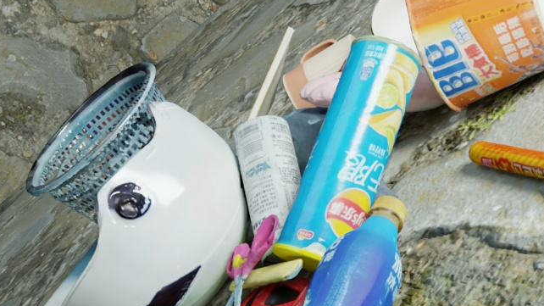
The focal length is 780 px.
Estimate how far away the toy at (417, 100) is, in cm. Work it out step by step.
Edges: (299, 93), (436, 90)
Physical span across the view ~ 14.8 cm
Span in the image = sqrt((436 - 299)**2 + (93 - 90)**2) = 137 px
Distance from the camera = focal length * physical span / span in the image = 780 * 14.8 / 137 = 84.3 cm
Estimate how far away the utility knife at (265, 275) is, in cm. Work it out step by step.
Edges: (229, 284), (302, 266)
Physical span across the view ~ 6.7 cm
Span in the image = sqrt((302 - 229)**2 + (284 - 266)**2) = 75 px
Distance from the camera = focal length * physical span / span in the image = 780 * 6.7 / 75 = 69.7 cm
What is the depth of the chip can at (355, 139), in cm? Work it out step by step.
Edges: (392, 40), (306, 270)
Physical span across the view ~ 21.9 cm
Span in the image = sqrt((392 - 306)**2 + (270 - 40)**2) = 246 px
Distance from the camera = focal length * physical span / span in the image = 780 * 21.9 / 246 = 69.4 cm
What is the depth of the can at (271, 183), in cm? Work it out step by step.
Edges: (249, 119), (276, 252)
Physical span across the view ~ 13.4 cm
Span in the image = sqrt((276 - 249)**2 + (252 - 119)**2) = 136 px
Distance from the camera = focal length * physical span / span in the image = 780 * 13.4 / 136 = 76.9 cm
